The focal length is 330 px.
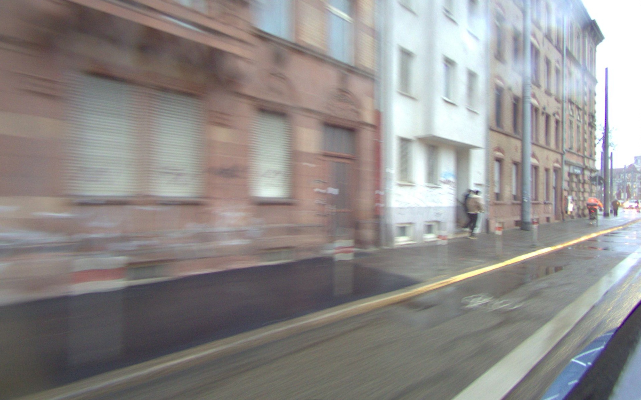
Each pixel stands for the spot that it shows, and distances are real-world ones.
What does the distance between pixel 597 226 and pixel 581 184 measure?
34.2 feet

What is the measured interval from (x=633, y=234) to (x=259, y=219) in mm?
17309

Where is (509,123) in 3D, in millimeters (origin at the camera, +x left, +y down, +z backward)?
(-9455, -3404, -16190)

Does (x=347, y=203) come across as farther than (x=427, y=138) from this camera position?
No

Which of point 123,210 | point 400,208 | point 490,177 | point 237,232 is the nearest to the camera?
point 123,210

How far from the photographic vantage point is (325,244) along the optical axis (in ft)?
28.8

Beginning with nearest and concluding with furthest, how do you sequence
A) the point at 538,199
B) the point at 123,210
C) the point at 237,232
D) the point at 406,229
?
the point at 123,210 < the point at 237,232 < the point at 406,229 < the point at 538,199

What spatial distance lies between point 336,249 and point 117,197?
17.3 ft

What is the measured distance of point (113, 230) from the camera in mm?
5389

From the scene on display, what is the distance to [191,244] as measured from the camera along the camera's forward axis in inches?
240

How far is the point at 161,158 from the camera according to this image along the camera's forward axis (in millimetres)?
6101

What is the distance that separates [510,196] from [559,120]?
10.2 meters

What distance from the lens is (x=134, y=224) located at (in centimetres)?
559

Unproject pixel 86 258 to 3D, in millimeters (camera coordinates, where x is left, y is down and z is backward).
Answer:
(3474, 910, -5010)

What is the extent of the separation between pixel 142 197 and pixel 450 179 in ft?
34.6

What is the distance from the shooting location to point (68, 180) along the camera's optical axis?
198 inches

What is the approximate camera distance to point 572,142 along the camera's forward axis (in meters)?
24.7

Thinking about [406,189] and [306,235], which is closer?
[306,235]

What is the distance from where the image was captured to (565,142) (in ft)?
74.1

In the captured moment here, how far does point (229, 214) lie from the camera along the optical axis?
6677 millimetres

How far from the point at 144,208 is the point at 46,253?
1433 millimetres

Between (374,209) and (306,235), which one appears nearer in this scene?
(306,235)

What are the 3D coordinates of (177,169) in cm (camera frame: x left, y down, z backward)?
(262, -48, -627)
